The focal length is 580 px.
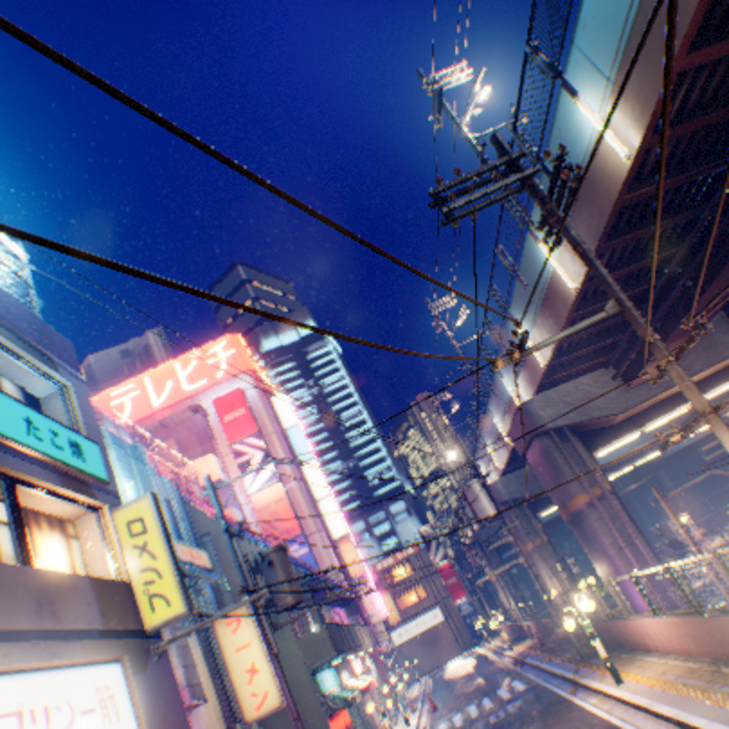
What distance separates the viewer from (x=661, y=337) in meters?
18.9

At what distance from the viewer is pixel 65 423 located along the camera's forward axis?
1276cm

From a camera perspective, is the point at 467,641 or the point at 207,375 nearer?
the point at 207,375

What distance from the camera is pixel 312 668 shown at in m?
21.0

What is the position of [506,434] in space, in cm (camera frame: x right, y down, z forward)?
(714, 355, 2804)

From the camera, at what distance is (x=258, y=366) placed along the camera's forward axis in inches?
2203

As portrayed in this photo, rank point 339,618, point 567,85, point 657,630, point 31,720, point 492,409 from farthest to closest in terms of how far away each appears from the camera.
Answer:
point 339,618 → point 492,409 → point 657,630 → point 567,85 → point 31,720

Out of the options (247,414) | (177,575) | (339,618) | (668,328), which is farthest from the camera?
(247,414)

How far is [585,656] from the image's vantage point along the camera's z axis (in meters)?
20.8

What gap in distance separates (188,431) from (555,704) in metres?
38.1

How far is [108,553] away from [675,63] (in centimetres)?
1357

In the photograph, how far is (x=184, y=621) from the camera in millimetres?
17212

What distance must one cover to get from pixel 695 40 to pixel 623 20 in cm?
127

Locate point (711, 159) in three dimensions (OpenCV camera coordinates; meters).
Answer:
(8.07, -4.71, 12.97)

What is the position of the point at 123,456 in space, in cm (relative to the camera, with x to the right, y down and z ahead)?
(-717, 281, 1773)

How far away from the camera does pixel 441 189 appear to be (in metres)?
9.61

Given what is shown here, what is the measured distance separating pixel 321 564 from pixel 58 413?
3347 centimetres

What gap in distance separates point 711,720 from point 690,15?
11543mm

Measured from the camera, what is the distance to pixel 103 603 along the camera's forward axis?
9.84m

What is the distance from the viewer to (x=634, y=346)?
2008 cm

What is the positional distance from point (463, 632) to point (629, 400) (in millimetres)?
49191

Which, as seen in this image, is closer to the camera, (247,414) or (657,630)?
(657,630)

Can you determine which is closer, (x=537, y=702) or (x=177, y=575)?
(x=177, y=575)
